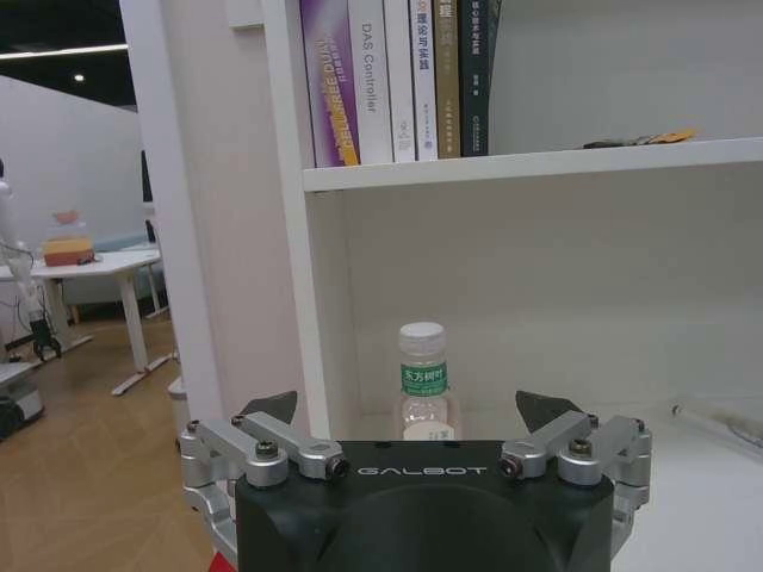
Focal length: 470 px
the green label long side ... 40 millimeters
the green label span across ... 27 millimeters
